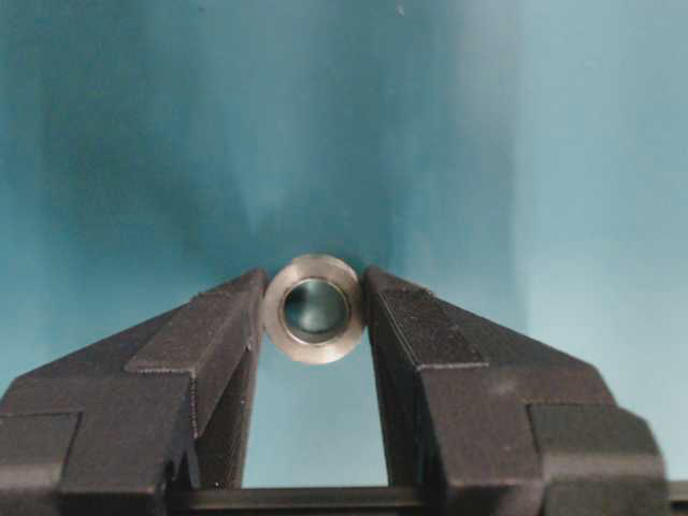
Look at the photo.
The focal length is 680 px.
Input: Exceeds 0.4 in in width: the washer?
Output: yes
